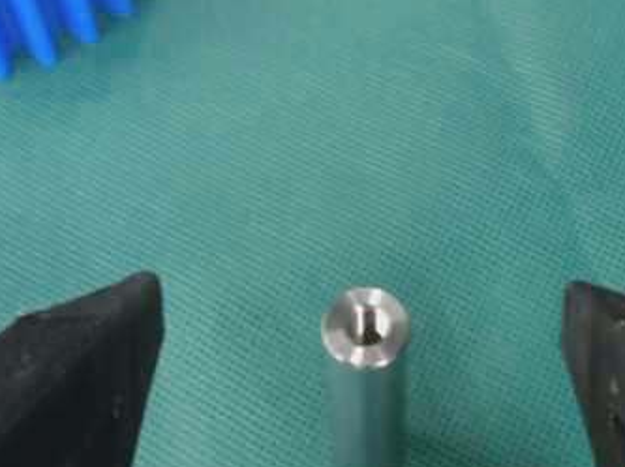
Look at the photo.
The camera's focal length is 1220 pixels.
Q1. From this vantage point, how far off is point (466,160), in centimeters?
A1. In this image, the depth of point (466,160) is roughly 23.0 centimeters.

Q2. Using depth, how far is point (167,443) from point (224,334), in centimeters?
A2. distance from point (167,443) to point (224,334) is roughly 2.2 centimeters

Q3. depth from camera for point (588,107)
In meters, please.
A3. Along the camera's viewing axis, point (588,107) is 0.235 meters out.

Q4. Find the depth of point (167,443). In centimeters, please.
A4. The z-distance from the camera to point (167,443) is 20.4 centimeters.

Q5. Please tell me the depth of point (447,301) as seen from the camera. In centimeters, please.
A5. Relative to the camera, point (447,301) sits at a depth of 21.5 centimeters.

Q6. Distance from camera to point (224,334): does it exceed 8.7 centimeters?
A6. Yes.

